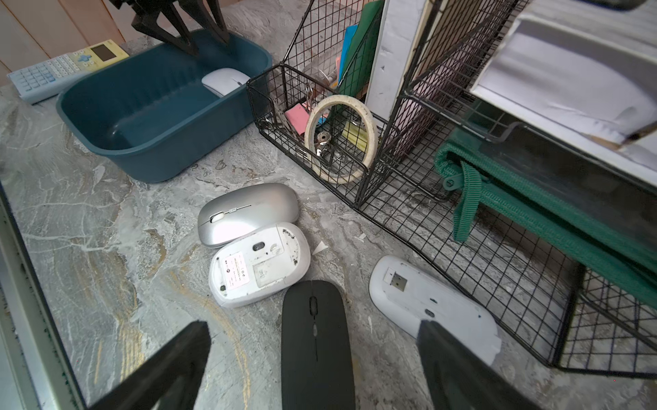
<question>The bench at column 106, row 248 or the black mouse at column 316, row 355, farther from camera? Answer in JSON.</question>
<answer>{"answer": "bench"}</answer>
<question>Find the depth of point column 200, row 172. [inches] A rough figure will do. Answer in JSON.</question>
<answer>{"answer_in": 12}</answer>
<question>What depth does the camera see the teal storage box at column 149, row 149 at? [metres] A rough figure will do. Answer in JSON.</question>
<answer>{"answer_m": 0.24}</answer>
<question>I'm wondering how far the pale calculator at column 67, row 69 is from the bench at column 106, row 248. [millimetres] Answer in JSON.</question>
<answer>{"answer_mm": 346}</answer>
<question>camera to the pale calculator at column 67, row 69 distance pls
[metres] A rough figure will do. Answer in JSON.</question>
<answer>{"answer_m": 0.38}</answer>
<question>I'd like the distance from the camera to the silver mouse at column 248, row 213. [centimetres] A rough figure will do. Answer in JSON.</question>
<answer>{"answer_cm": 25}</answer>
